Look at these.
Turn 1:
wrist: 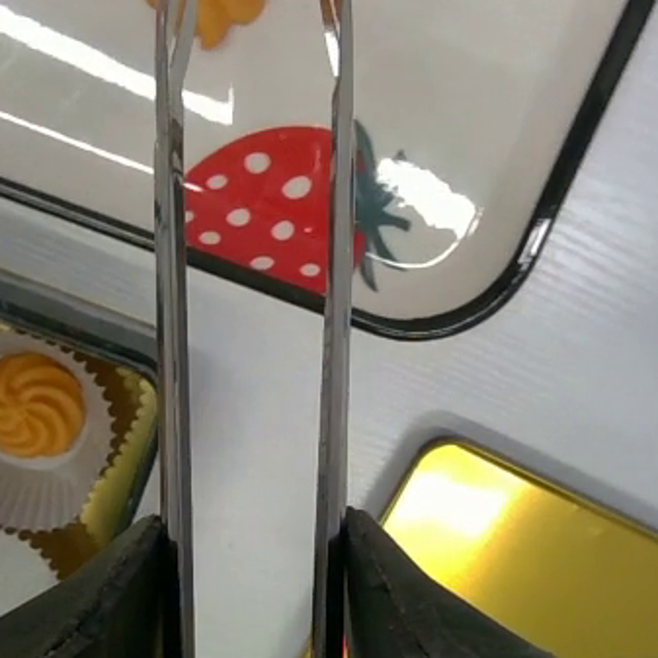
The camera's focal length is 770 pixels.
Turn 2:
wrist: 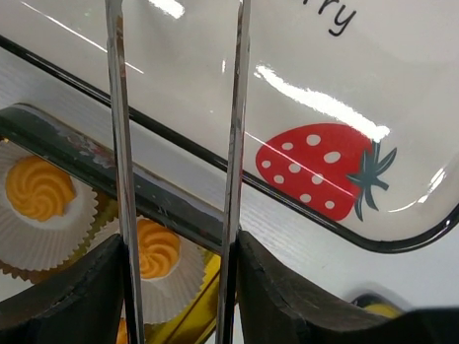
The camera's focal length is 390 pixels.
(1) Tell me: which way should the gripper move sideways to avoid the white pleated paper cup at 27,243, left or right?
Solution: right
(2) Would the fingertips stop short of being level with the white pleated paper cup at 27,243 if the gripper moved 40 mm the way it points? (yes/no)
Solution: yes
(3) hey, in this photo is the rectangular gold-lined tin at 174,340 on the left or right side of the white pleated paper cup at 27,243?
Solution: right
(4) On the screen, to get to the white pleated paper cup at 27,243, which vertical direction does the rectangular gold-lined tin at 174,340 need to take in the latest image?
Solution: up
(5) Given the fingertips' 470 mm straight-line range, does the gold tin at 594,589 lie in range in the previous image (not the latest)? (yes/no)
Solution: yes
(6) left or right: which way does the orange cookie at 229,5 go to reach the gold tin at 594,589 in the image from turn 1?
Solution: right
